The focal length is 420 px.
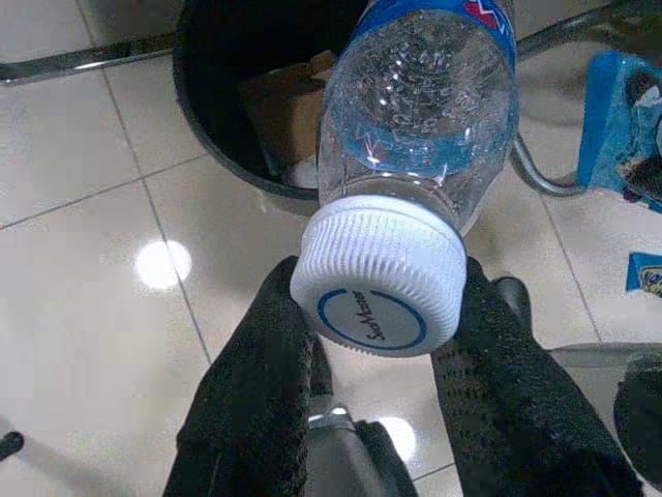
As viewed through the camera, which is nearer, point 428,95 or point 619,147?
point 428,95

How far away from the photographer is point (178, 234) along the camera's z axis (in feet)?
2.009

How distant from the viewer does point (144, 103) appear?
0.616 metres

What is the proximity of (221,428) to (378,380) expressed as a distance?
58.0 cm

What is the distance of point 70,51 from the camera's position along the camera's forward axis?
0.609 meters

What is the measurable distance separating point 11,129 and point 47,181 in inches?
3.54

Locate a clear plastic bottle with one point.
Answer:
(419, 114)

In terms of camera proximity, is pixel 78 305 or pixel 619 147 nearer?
pixel 619 147

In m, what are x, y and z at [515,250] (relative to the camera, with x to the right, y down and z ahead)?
(0.279, 0.000, 0.654)

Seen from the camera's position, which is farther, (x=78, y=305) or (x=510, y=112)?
(x=78, y=305)

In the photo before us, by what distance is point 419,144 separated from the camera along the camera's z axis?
94 mm

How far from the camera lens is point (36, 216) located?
599 millimetres

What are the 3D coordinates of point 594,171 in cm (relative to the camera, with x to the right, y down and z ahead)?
(15.5, -4.7, 25.0)

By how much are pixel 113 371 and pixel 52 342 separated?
0.318 ft

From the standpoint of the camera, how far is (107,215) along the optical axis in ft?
1.991

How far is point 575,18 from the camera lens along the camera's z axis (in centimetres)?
63.2

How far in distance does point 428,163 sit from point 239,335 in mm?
54

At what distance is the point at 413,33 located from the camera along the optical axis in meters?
0.104
